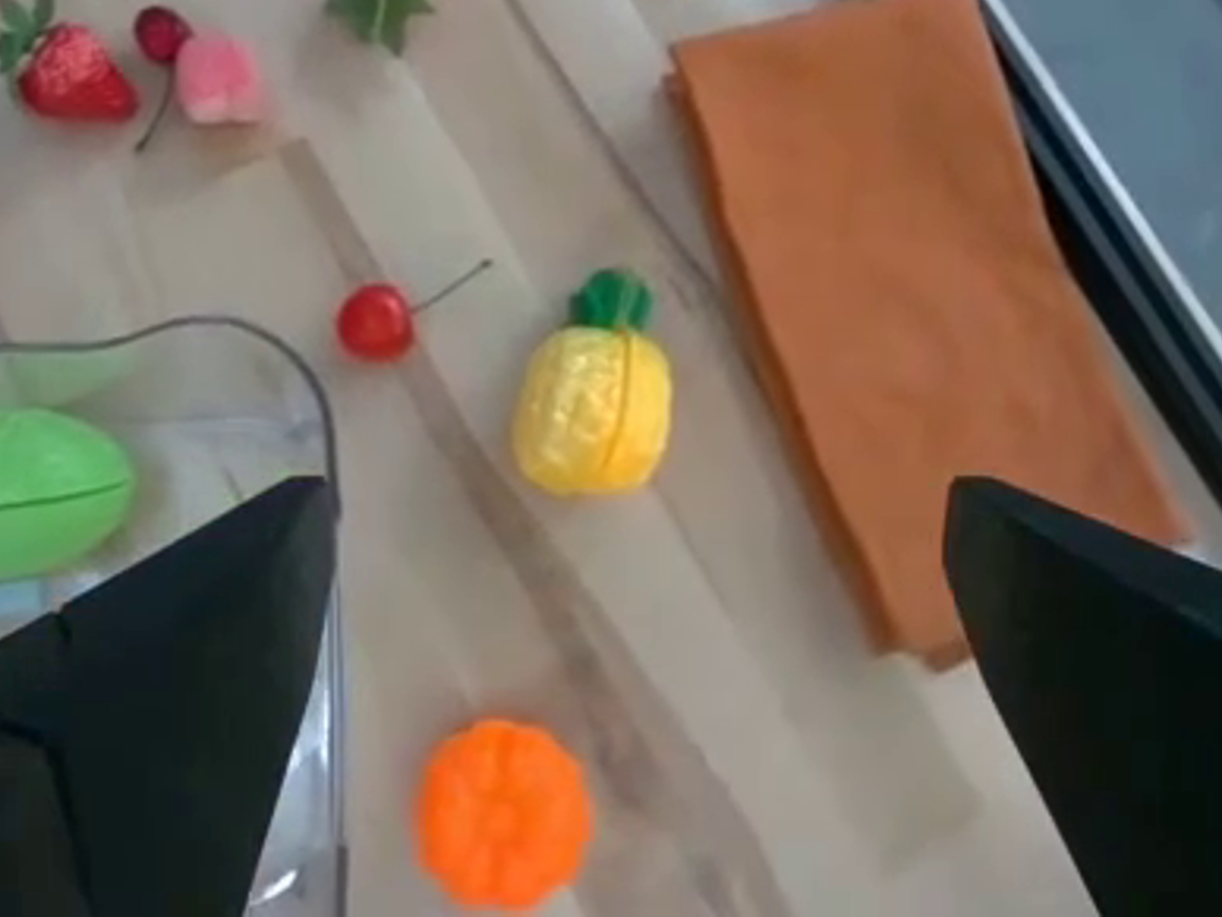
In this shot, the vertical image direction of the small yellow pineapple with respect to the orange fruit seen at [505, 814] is up.
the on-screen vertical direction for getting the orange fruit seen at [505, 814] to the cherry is up
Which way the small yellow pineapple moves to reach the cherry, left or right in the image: left.
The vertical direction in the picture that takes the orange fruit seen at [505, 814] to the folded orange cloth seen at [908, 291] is up.
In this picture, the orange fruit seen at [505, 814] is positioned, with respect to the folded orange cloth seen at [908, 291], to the left.
